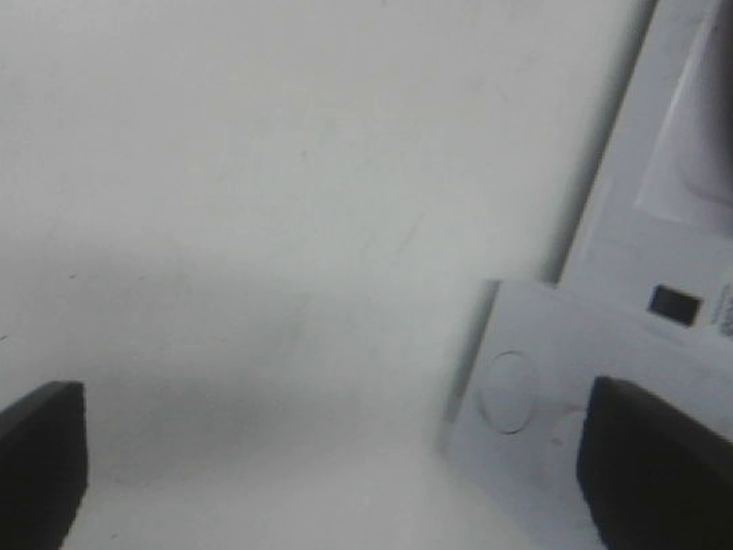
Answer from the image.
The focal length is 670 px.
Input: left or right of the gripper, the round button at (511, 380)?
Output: Pretty sure it's right.
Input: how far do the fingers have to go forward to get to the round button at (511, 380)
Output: Looks like 16.3 centimetres.
